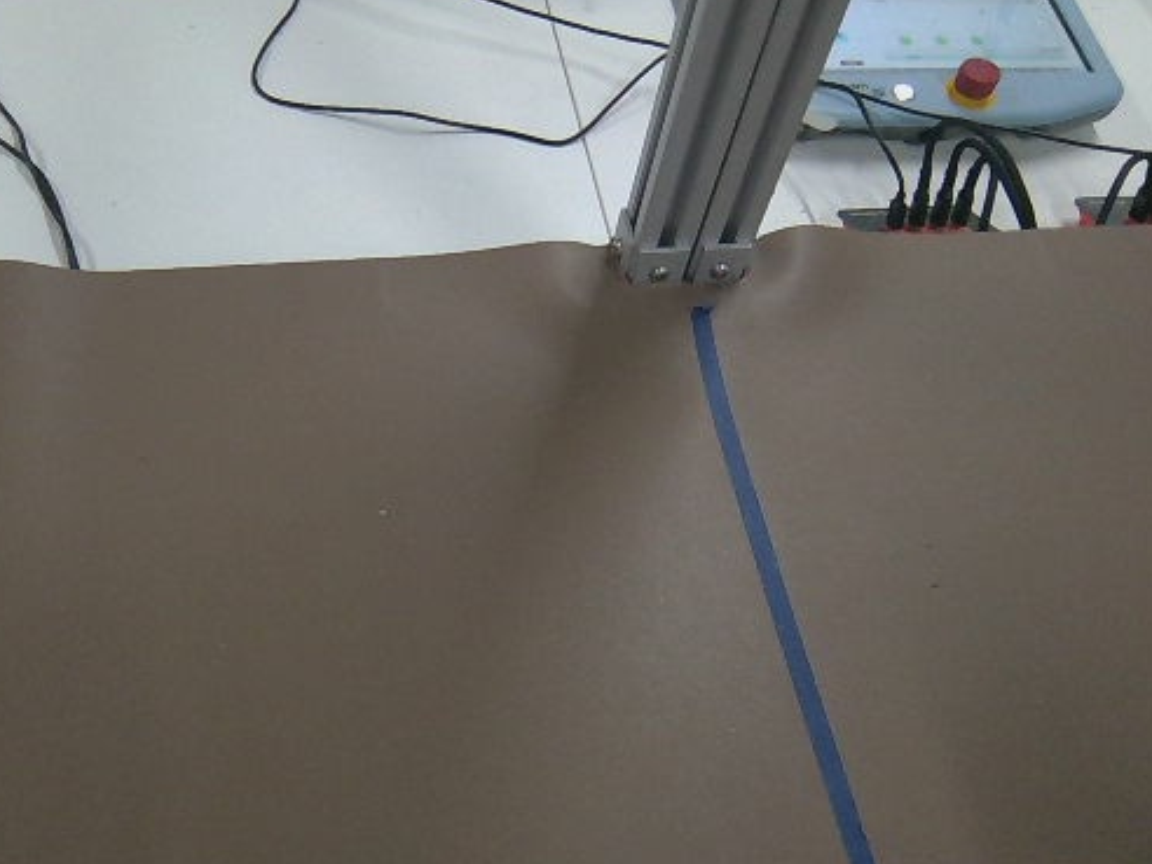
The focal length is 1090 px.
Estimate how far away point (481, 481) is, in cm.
50.4
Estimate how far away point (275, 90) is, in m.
0.786
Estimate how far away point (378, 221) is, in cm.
72.8
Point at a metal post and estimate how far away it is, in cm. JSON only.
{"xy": [748, 57], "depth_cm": 45.6}
